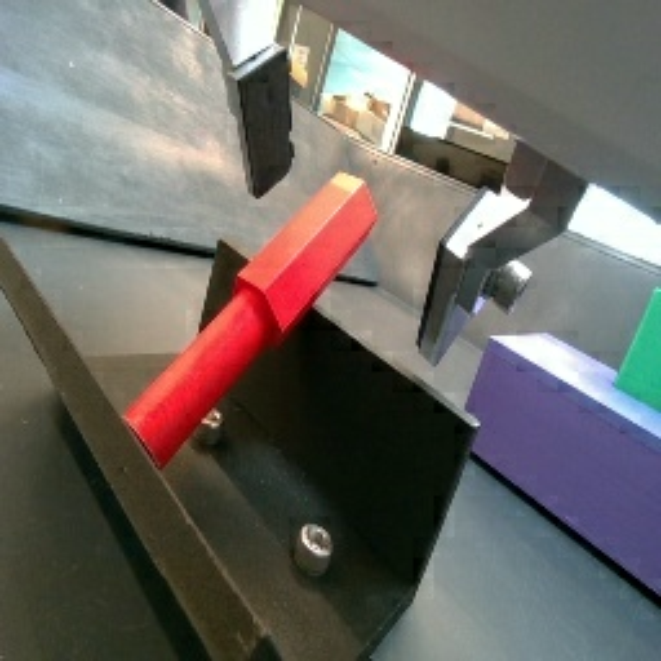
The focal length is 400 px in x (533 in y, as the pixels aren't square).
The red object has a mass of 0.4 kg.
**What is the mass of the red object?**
0.4 kg

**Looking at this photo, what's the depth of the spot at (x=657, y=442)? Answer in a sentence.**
The estimated depth of the spot at (x=657, y=442) from the camera is 183 mm.

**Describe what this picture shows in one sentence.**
An open gripper is held over a red peg with a hexagonal end, which leans in a black metal channel on a grey surface, with purple and green blocks to the right.

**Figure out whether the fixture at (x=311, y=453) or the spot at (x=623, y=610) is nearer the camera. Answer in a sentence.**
Of the spot at (x=623, y=610) and the fixture at (x=311, y=453), the lower depth value goes to the fixture at (x=311, y=453).

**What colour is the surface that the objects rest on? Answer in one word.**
Grey

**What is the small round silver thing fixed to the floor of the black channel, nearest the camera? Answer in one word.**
Bolt

